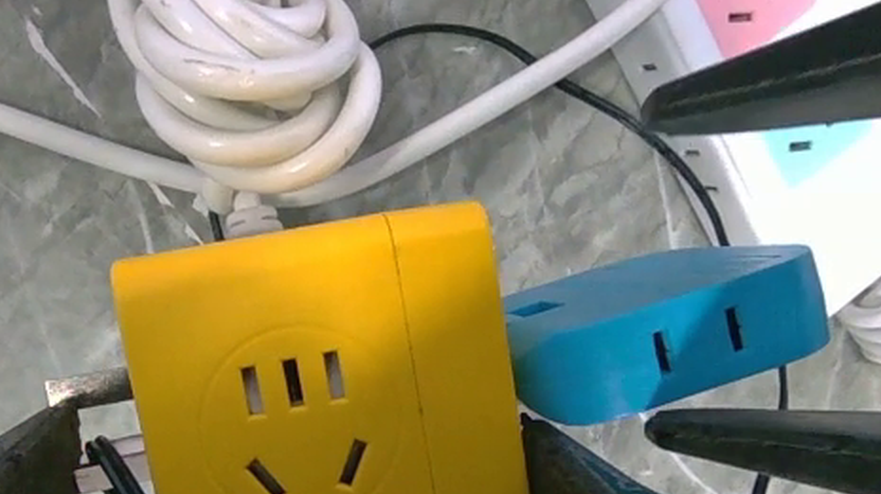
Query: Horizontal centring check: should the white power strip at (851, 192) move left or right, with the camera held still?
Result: left
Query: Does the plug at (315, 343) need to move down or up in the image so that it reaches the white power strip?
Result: up
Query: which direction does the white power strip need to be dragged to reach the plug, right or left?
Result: left
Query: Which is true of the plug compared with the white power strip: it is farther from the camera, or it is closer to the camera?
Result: closer
